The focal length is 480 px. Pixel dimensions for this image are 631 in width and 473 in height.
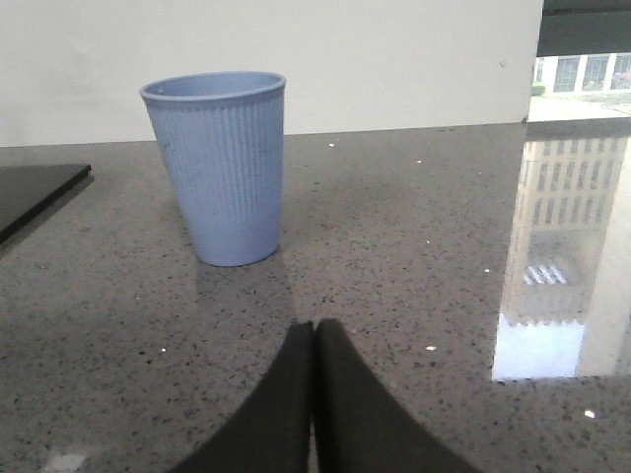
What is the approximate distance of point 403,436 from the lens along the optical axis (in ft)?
0.23

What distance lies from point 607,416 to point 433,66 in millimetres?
425

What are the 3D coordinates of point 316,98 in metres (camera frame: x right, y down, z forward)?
(-0.003, -0.146, 0.548)

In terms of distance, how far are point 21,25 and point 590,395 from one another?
1.996ft

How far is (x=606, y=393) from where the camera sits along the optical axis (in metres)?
0.20

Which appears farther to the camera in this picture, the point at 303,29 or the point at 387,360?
the point at 303,29

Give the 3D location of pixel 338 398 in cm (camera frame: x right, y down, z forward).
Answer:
(0.3, 2.8, 8.0)

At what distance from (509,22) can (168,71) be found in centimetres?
37.1

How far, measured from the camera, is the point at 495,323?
240mm

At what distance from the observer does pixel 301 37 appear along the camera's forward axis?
522 mm

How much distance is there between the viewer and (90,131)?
57.3 centimetres

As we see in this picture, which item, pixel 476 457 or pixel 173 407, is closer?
pixel 476 457

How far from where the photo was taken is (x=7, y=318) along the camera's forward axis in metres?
0.26

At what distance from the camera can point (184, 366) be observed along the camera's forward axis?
8.77 inches

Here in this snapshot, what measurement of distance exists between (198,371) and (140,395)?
0.084 feet

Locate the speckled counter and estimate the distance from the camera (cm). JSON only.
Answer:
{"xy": [562, 304], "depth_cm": 25.1}

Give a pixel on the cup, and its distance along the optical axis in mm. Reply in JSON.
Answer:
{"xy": [221, 164], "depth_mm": 261}

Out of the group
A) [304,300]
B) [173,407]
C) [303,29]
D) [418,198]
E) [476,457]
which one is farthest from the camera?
[303,29]

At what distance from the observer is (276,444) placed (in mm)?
67
